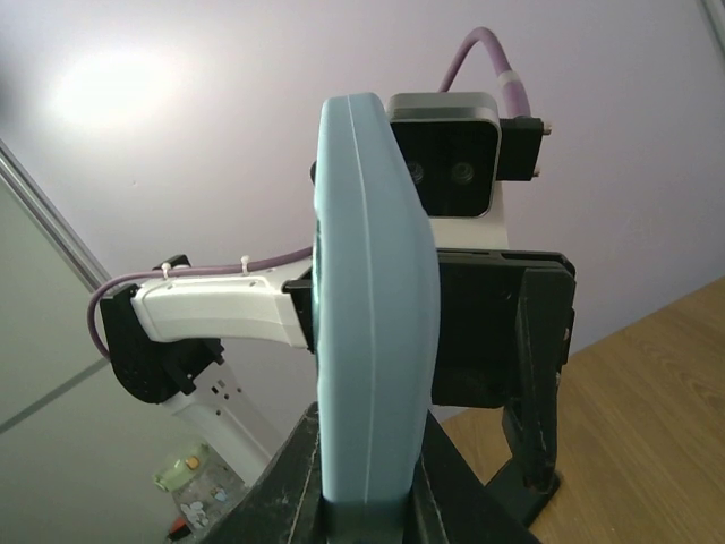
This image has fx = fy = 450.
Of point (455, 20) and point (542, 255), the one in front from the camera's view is point (542, 255).
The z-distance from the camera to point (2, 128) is 27 inches.
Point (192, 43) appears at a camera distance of 25 inches.
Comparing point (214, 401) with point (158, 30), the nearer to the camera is point (214, 401).
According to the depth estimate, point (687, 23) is 24 inches from the camera.
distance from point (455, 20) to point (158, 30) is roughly 17 inches
